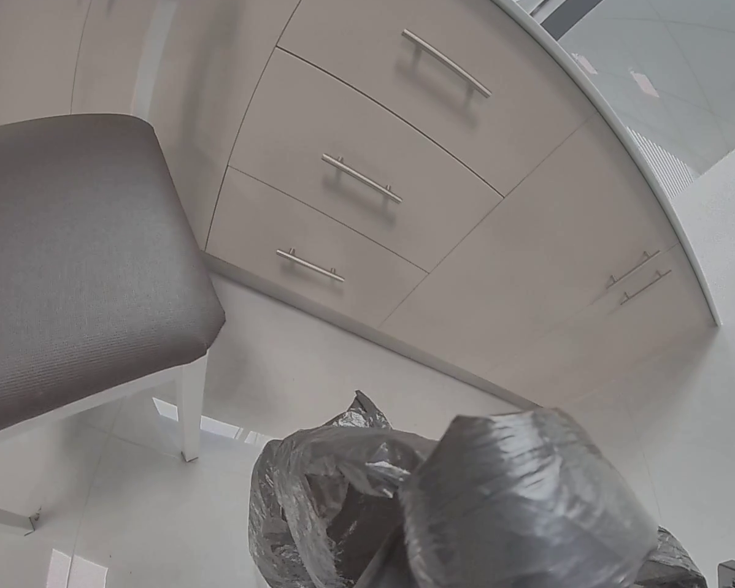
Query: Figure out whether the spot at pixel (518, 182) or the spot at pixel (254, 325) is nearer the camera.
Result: The spot at pixel (518, 182).
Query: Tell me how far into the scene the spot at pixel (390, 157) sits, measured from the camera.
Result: About 21.0 in.
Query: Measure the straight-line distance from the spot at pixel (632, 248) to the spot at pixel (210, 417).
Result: About 37.5 in.
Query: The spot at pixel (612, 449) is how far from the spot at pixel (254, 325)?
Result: About 44.4 in.
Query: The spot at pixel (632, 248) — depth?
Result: About 21.6 in.
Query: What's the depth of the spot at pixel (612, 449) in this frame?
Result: About 29.0 in.
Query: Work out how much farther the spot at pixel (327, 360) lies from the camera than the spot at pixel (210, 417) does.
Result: About 9.4 in.
